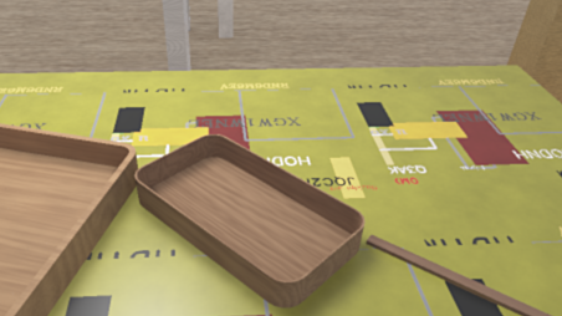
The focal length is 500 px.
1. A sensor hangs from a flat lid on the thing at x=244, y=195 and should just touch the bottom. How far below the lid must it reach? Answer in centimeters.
3 centimeters
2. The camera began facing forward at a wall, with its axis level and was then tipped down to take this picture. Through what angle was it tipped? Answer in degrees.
35 deg
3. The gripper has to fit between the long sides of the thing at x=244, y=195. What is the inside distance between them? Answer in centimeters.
13 centimeters
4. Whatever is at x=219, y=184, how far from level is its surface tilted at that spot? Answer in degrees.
0 deg
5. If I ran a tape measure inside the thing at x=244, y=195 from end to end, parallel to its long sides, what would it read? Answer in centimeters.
24 centimeters
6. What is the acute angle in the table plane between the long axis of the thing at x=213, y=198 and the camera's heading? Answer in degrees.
51 deg
